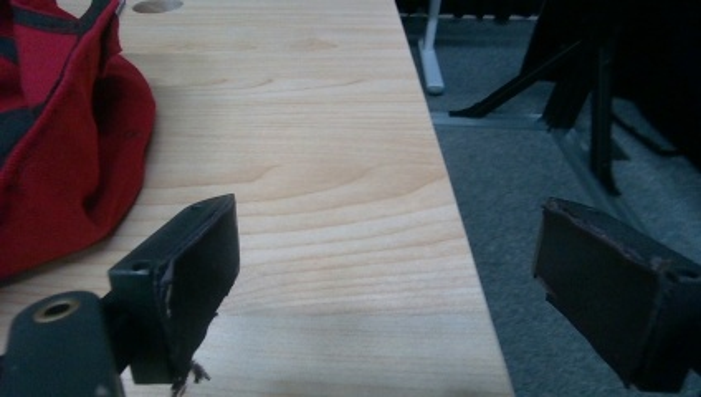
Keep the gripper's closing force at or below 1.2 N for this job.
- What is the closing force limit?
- The closing force limit is 1.2 N.
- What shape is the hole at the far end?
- The hole is round, looking oval from this angle.
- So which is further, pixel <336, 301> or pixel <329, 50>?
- Probably pixel <329, 50>.
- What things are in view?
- Table, red fabric item, gripper fingers, stand legs, carpet
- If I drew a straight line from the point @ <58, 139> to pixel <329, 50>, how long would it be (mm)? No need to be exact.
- Best guess: 214 millimeters.
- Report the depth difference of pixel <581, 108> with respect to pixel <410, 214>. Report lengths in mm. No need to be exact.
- by 1066 millimeters
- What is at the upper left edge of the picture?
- It is a red fabric item with dark stripes.
